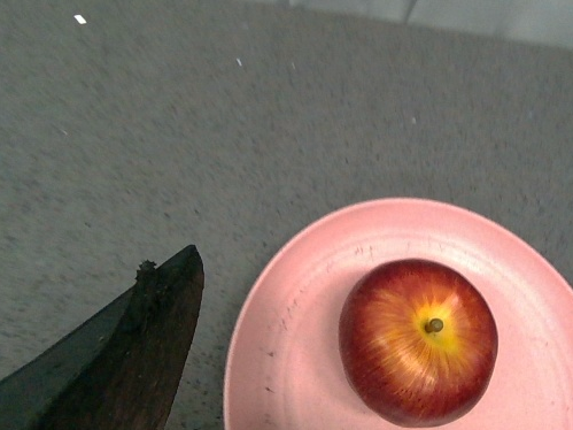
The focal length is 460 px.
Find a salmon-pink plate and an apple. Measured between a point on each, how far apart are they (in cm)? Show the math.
Salmon-pink plate: pixel (291, 398), depth ≈ 24.4 cm
Apple: pixel (418, 336), depth ≈ 20.8 cm
Gap in the image plane ≈ 7.7 cm
Depth gap = 24.4 − 20.8 = 3.6 cm
Total distance = √(gap in the image plane² + depth gap²) = √(7.7² + 3.6²) = 8.5 cm
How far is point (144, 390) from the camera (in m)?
0.077
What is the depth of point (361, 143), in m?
0.373
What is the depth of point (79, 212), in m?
0.291
